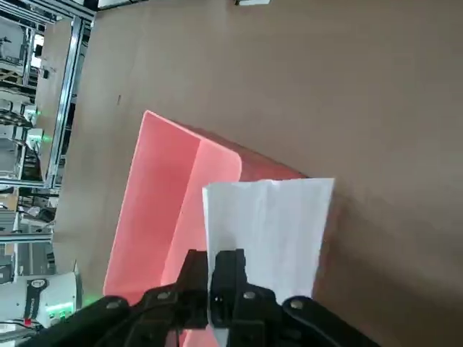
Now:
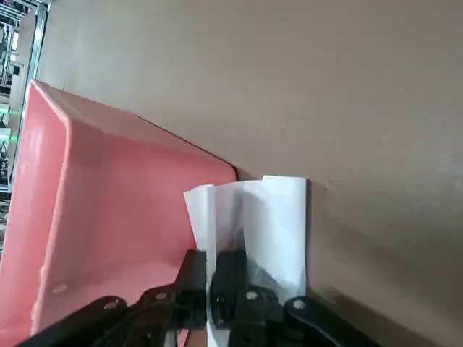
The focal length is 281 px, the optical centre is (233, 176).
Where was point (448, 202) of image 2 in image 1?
[425, 195]
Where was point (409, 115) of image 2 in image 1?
[408, 152]
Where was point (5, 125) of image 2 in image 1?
[33, 125]
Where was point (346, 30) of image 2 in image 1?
[375, 102]
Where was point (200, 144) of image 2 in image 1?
[274, 158]
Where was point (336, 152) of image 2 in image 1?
[369, 168]
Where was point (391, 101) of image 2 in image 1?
[399, 144]
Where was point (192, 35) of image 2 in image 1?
[263, 82]
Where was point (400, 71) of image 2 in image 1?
[403, 129]
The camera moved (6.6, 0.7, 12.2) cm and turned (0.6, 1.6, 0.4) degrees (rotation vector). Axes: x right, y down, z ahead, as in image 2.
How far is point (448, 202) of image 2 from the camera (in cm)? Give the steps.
Match in image 1: (425, 195)
Lens distortion: small
With the camera's turn undone = (425, 195) rotated by (-0.6, -1.6, -0.4) degrees = (414, 196)
Disparity in x = 414 - 448 = -34 px
Pixels from centre = 414 - 233 = 181 px
Depth = (focal length * move right - pixels from centre * move ahead) / disparity = (281 * 6.6 - 181 * 12.2) / (-34) = (1854.6 - 2208.2) / (-34) = -353.6 / (-34) = 10.4 cm
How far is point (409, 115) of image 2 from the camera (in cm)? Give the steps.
Match in image 1: (408, 152)
Lens distortion: small
With the camera's turn undone = (408, 152) rotated by (-0.6, -1.6, -0.4) degrees = (397, 154)
Disparity in y = 154 - 115 = 39 px
Pixels from centre = 154 - 176 = -22 px
Depth = (focal length * move down - pixels from centre * move ahead) / disparity = (281 * 0.7 - (-22) * 12.2) / 39 = (196.7 - (-268.4)) / 39 = 465.1 / 39 = 11.9 cm
